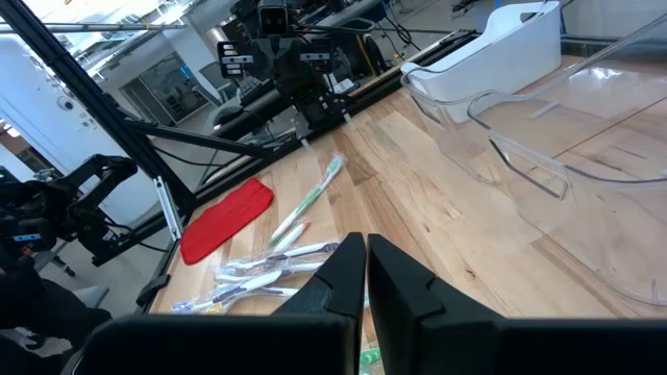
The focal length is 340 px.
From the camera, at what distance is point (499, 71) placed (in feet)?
1.518

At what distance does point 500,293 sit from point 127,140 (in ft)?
2.382

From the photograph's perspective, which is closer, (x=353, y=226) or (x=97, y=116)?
(x=353, y=226)

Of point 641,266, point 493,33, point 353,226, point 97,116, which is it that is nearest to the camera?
point 641,266

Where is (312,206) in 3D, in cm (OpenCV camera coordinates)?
(-3.2, 2.7, 52.2)

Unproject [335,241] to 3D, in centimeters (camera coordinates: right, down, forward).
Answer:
(0.2, 6.3, 40.8)

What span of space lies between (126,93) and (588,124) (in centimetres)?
479.0

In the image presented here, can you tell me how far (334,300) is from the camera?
0.208 feet

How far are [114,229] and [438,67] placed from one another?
0.865 metres

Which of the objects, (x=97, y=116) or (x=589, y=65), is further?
(x=97, y=116)

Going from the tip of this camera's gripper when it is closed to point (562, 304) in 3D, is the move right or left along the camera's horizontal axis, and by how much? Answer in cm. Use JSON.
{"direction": "right", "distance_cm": 14.6}

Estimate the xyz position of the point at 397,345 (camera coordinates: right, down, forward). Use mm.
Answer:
(14, 34, 74)

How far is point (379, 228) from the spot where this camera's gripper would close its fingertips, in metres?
0.288

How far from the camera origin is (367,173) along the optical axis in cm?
51.4

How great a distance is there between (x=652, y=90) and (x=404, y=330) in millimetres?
436

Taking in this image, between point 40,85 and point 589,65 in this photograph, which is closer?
point 589,65

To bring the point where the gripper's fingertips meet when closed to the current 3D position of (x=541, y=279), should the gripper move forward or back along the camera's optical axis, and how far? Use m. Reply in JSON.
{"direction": "forward", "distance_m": 0.142}

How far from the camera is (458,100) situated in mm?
469

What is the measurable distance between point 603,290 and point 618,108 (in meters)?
0.225

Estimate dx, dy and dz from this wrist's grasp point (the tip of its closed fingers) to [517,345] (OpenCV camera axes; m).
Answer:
(0.009, -0.002, -0.073)

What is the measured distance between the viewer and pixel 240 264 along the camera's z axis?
0.462 m

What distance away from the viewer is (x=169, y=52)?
4153 millimetres

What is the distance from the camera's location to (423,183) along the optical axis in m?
0.420

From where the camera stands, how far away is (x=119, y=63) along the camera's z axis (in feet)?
13.235

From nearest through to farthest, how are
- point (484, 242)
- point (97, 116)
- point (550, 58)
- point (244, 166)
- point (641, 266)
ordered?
point (641, 266) < point (484, 242) < point (550, 58) < point (97, 116) < point (244, 166)

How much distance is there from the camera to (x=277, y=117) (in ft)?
3.968

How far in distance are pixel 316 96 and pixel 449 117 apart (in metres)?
0.340
